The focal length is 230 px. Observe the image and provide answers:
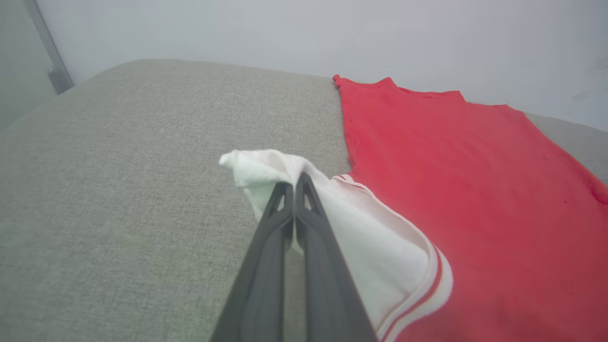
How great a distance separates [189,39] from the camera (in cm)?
57.1

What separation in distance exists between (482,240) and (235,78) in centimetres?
38.2

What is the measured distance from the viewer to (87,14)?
541 millimetres

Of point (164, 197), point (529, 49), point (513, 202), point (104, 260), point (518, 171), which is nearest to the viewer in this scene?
point (104, 260)

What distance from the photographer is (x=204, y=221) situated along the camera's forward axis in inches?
7.00

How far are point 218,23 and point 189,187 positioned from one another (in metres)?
0.509

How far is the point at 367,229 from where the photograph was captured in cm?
12.4

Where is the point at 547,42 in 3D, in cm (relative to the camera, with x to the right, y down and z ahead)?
(60.6, -29.8, 52.4)

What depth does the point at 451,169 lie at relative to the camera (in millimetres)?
255

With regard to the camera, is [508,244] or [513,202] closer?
[508,244]

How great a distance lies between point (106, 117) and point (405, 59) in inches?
24.19

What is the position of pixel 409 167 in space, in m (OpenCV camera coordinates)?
(0.117, 0.005, 0.250)

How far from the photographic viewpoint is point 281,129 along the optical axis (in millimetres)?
270

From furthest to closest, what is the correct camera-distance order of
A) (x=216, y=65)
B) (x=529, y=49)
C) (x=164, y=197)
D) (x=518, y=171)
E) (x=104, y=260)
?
(x=529, y=49), (x=216, y=65), (x=518, y=171), (x=164, y=197), (x=104, y=260)

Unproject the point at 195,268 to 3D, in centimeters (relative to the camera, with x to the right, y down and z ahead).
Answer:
(-7.2, 7.1, 15.5)

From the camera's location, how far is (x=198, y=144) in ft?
0.774

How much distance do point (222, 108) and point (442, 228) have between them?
0.274 m

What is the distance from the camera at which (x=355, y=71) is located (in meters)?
0.598

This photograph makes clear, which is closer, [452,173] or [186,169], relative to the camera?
[186,169]

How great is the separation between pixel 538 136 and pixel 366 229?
399 millimetres

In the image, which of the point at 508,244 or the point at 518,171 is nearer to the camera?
the point at 508,244

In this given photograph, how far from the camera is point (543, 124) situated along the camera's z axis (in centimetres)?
39.8

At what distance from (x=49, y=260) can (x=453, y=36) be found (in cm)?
75.6
